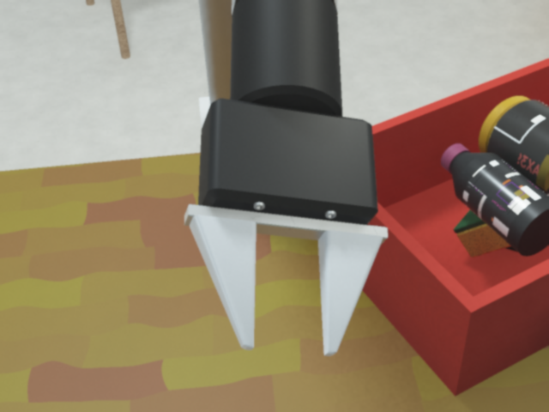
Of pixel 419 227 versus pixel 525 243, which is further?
pixel 419 227

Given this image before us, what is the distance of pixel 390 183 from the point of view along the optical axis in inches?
36.70

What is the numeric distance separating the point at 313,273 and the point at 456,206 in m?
0.20

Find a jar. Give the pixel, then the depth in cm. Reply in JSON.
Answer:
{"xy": [520, 137], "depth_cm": 81.0}

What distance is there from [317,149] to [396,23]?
2260mm

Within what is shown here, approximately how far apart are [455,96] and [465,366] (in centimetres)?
32.4

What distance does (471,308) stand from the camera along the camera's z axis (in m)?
0.68

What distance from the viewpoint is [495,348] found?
743 mm

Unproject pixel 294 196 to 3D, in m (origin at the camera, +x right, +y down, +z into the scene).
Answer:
(0.009, -0.004, 0.368)

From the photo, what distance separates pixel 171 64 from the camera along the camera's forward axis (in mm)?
2418

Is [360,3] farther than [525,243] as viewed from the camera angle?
Yes

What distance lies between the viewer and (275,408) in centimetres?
75.8

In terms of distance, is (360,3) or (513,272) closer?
(513,272)

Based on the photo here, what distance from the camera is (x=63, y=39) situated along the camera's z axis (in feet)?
8.37

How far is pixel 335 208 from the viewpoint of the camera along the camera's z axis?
374 mm

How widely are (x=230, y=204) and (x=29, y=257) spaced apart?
612mm

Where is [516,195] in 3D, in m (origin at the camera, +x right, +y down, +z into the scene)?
(0.226, -0.010, 0.760)

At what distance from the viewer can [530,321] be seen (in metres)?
0.75
